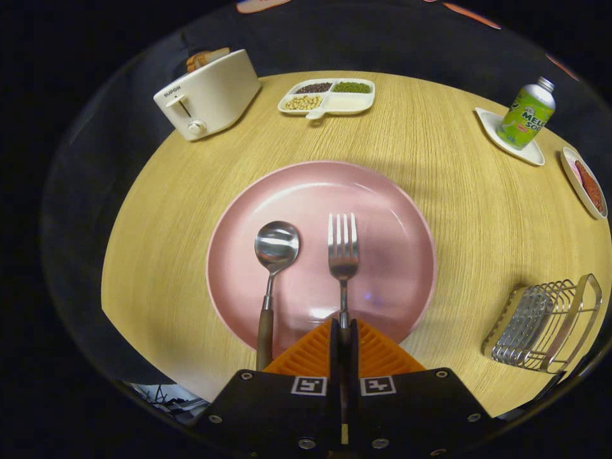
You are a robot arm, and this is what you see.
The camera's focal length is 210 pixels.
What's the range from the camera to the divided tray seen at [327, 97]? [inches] 11.1
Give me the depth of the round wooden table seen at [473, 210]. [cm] 17.1
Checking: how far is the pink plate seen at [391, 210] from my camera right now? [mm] 179
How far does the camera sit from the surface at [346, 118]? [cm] 26.7
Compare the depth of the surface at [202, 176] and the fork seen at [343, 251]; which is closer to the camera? fork seen at [343, 251]
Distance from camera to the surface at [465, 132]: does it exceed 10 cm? Yes
